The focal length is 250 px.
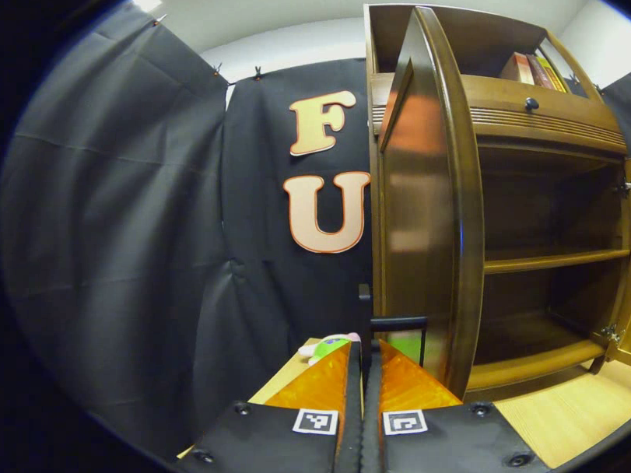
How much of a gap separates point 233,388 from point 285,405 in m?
0.900

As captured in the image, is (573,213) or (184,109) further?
(184,109)

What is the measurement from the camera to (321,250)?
2.976ft

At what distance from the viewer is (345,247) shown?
0.870 metres

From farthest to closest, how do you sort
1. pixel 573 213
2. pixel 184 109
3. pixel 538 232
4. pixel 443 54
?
1. pixel 184 109
2. pixel 538 232
3. pixel 573 213
4. pixel 443 54

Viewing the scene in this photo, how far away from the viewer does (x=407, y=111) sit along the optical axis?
6.83 inches

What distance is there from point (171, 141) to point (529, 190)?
1125mm

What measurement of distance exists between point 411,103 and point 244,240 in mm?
874

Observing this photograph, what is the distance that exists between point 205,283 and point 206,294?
0.041 m

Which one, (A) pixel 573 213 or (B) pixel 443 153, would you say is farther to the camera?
(A) pixel 573 213

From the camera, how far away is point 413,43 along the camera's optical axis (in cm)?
11.9

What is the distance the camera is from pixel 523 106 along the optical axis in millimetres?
256

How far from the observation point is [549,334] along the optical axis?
0.399 meters

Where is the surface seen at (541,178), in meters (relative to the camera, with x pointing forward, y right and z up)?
(0.499, 0.665, 0.199)

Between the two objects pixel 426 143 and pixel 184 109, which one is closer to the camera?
pixel 426 143

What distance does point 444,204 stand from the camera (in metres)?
0.110

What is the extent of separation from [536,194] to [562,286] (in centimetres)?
34.1

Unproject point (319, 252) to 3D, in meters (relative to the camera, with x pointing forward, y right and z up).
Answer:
(0.914, 0.013, -0.067)

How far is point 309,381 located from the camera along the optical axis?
0.092 metres

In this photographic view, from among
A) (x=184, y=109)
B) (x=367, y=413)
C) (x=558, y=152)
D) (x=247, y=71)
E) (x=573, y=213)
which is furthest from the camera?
(x=247, y=71)

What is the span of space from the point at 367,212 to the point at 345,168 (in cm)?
20.0

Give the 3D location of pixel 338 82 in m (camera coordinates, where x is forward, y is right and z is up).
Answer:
(0.871, 0.065, 0.739)

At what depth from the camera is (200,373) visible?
0.647 metres
